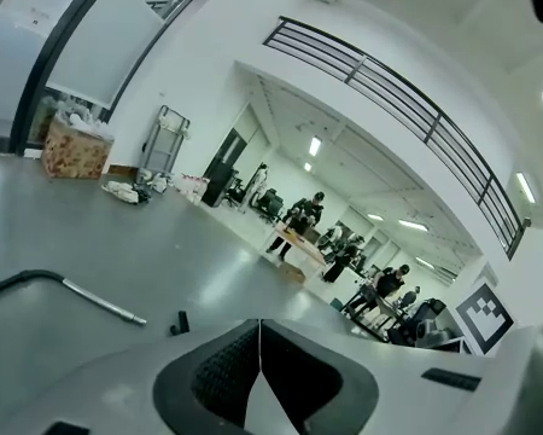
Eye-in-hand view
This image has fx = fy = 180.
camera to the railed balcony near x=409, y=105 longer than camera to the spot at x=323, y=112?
no

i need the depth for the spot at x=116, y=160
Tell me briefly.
The camera is 1.76 metres from the spot at x=116, y=160.

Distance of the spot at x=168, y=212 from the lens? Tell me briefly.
It's about 2.01 metres away.

